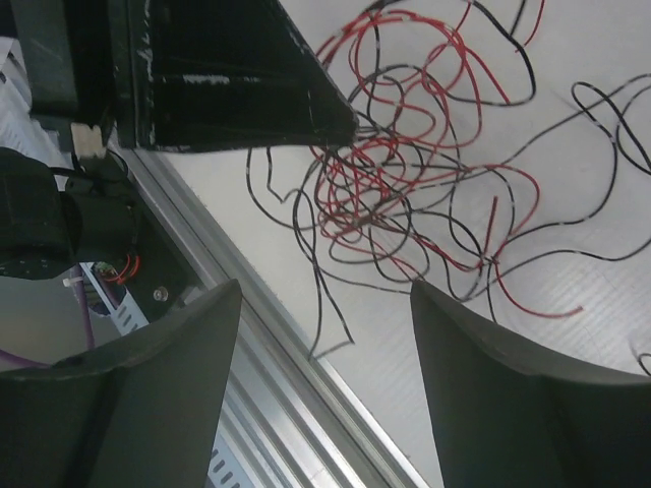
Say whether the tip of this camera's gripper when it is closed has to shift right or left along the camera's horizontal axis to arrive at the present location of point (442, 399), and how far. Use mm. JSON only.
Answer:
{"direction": "right", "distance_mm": 34}

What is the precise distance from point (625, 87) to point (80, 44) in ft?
0.867

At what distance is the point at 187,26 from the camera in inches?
4.56

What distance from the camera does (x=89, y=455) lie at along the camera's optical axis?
0.061 meters

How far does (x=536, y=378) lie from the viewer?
6.4 cm

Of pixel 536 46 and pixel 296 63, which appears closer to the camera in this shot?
pixel 296 63

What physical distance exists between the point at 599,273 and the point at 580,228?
2.8cm

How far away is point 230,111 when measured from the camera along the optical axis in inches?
5.21

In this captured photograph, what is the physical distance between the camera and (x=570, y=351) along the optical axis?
0.770ft

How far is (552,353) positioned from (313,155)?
0.247 metres

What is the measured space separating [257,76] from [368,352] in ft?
0.691

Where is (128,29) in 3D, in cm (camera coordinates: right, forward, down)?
(-5.3, 10.5, -5.6)

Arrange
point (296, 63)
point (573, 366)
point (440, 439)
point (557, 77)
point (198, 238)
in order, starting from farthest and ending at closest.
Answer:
1. point (198, 238)
2. point (557, 77)
3. point (296, 63)
4. point (440, 439)
5. point (573, 366)

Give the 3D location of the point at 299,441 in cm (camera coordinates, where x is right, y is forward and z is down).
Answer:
(-2.3, 30.8, 15.6)

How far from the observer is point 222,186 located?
1.124 ft

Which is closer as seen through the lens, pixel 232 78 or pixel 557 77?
pixel 232 78

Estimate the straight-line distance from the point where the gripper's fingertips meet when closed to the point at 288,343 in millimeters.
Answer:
181

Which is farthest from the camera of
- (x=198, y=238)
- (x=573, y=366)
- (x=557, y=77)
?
(x=198, y=238)

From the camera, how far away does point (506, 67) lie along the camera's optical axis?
0.250m

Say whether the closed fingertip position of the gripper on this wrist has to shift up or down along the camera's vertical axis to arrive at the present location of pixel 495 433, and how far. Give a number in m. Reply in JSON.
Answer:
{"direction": "down", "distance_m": 0.020}

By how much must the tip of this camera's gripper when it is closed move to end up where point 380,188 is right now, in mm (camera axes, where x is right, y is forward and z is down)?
(39, 134, -56)

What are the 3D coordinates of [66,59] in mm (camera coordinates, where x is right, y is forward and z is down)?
(-64, 97, -45)

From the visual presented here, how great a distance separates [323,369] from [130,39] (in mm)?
252

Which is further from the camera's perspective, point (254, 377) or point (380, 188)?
point (254, 377)

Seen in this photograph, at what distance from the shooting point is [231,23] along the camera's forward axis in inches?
4.78

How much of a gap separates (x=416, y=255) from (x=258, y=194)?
0.138 m

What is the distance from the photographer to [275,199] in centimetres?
32.0
